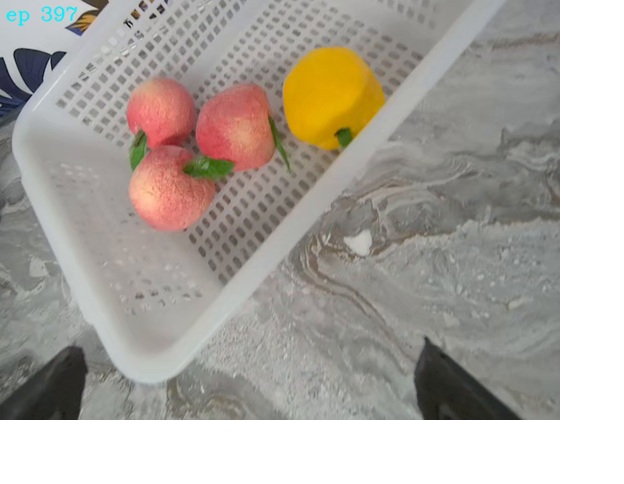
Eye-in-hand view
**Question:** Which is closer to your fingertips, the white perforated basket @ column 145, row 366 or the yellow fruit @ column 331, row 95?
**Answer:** white perforated basket

